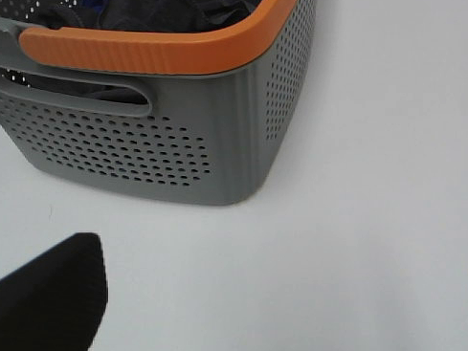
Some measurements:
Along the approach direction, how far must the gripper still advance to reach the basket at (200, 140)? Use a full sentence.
The fingertips would draw even with the basket after a forward move of 21.7 cm.
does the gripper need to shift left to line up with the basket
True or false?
True.
